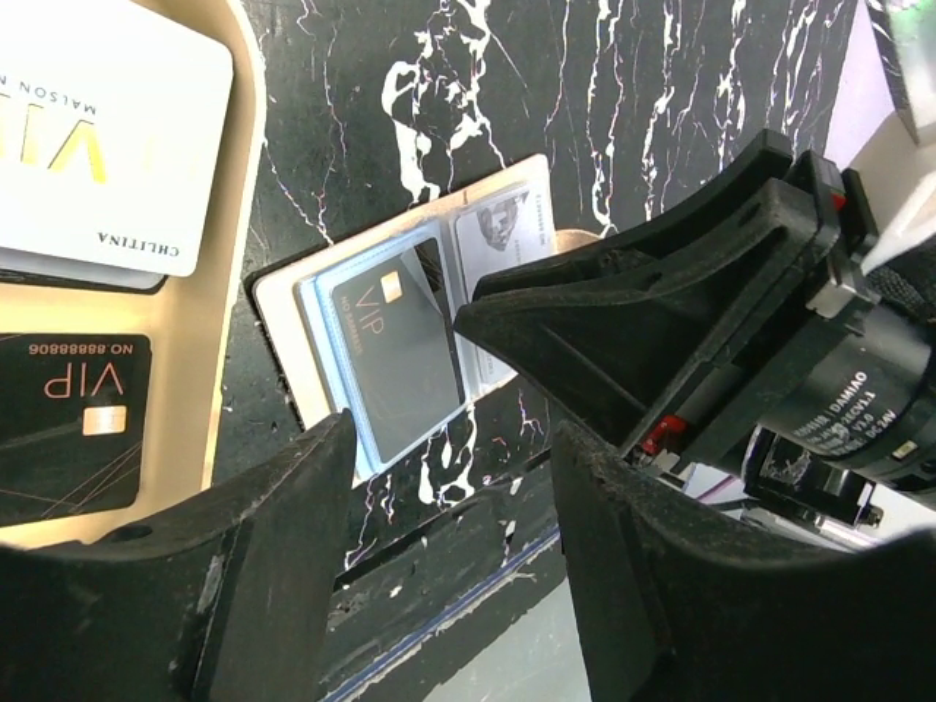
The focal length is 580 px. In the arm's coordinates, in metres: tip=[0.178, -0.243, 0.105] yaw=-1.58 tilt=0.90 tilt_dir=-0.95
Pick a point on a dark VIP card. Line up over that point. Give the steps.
Dark VIP card: at (73, 388)
Spot straight below the gripper: (283, 343)
Error right in the image ~ -0.066 m
Error up in the image ~ 0.005 m (measured parallel to the ground, though from here the point appears below the landing spot)
Image right, in the arm's axes = (cos(yaw), sin(yaw)) = (cos(-1.58), sin(-1.58)) = (-0.009, -1.000)
Image up, in the arm's axes = (-sin(yaw), cos(yaw)) = (1.000, -0.009)
Move = error right * image right + error up * image up = -0.066 * (-0.009, -1.000) + 0.005 * (1.000, -0.009) = (0.006, 0.066) m
Goal = tip + move = (0.178, -0.243) + (0.006, 0.066) = (0.184, -0.177) m
Distance to move = sqrt(0.006**2 + 0.066**2) = 0.066 m
Lined up already (within 0.02 m)? 0.066 >= 0.02, so no
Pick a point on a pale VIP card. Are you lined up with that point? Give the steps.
Pale VIP card: at (114, 94)
Spot straight below the gripper: (283, 343)
Error right in the image ~ -0.049 m
Error up in the image ~ 0.080 m
Image right, in the arm's axes = (cos(yaw), sin(yaw)) = (cos(-1.58), sin(-1.58)) = (-0.009, -1.000)
Image up, in the arm's axes = (-sin(yaw), cos(yaw)) = (1.000, -0.009)
Move = error right * image right + error up * image up = -0.049 * (-0.009, -1.000) + 0.080 * (1.000, -0.009) = (0.080, 0.048) m
Goal = tip + move = (0.178, -0.243) + (0.080, 0.048) = (0.258, -0.195) m
Distance to move = sqrt(0.080**2 + 0.048**2) = 0.093 m
Lined up (within 0.02 m)? 0.093 >= 0.02, so no
